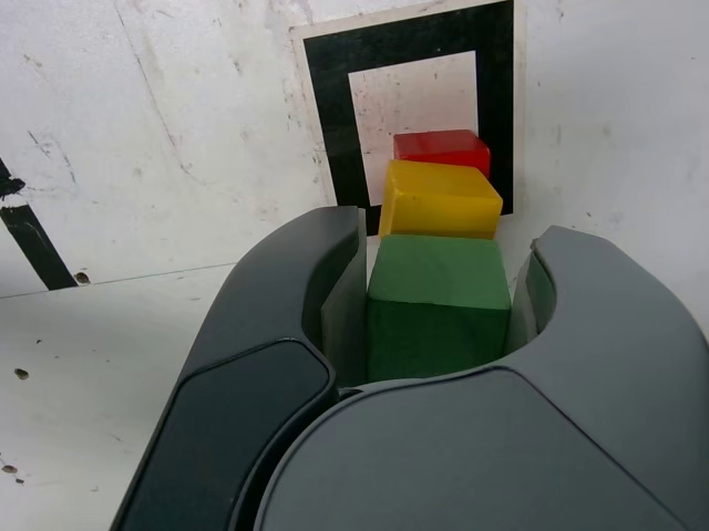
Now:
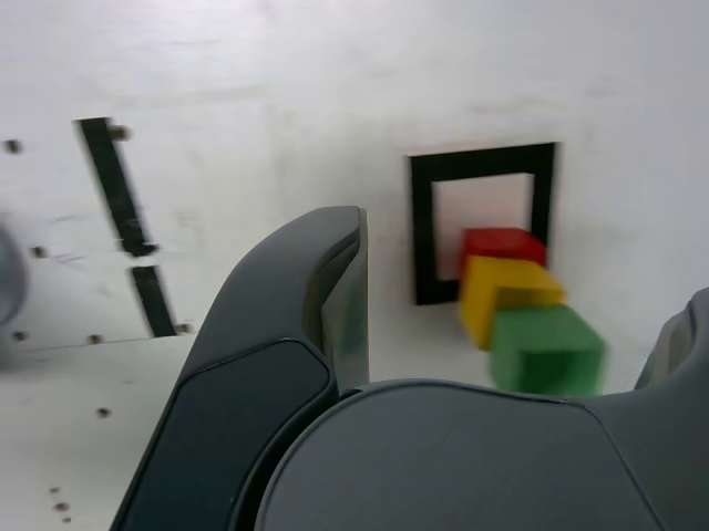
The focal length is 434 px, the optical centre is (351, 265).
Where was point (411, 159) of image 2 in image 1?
[305, 43]
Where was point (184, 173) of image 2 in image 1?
[24, 85]
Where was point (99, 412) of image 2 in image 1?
[17, 373]
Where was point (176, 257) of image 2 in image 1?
[45, 194]
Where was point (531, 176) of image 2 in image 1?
[478, 54]
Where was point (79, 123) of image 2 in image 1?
out of view
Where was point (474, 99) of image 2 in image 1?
out of view
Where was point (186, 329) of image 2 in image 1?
[86, 278]
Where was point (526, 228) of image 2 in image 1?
[474, 130]
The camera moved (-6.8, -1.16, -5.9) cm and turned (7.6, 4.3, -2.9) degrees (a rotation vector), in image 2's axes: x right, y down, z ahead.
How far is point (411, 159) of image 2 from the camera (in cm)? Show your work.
Same point in image 1: (305, 43)
Lens distortion: small
Without the rotation = (305, 43) rotated by (-7.6, -4.3, 2.9) degrees = (285, 107)
Shift in x = 285 - 411 = -126 px
Pixels from centre = 285 - 351 = -66 px
Depth = (focal length * move right - pixels from centre * move ahead) / shift = (434 * (-6.8) - (-66) * (-5.9)) / (-126) = (-2951.2 - 389.4) / (-126) = -3340.6 / (-126) = 26.5 cm
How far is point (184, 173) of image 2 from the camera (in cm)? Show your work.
Same point in image 1: (24, 85)
Lens distortion: small
Without the rotation = (24, 85) rotated by (-7.6, -4.3, 2.9) degrees = (-4, 124)
Shift in x = -4 - 184 = -188 px
Pixels from centre = -4 - 351 = -355 px
Depth = (focal length * move right - pixels from centre * move ahead) / shift = (434 * (-6.8) - (-355) * (-5.9)) / (-188) = (-2951.2 - 2094.5) / (-188) = -5045.7 / (-188) = 26.8 cm
